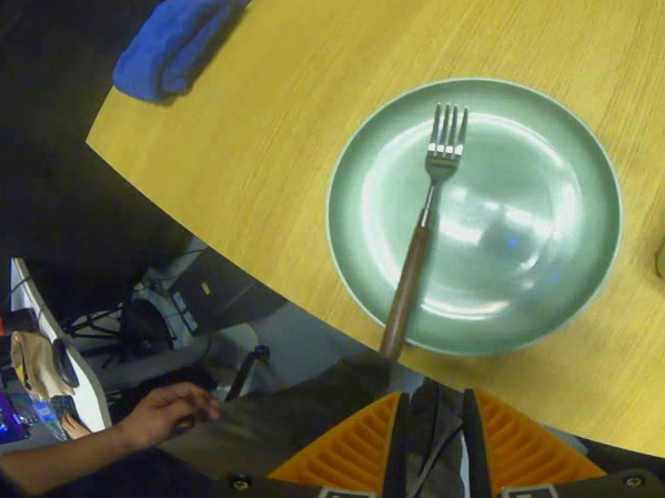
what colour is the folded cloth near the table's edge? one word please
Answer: blue
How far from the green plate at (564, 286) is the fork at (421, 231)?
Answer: About 10.9 cm.
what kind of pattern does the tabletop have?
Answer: wood grain
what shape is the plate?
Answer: the plate is round.
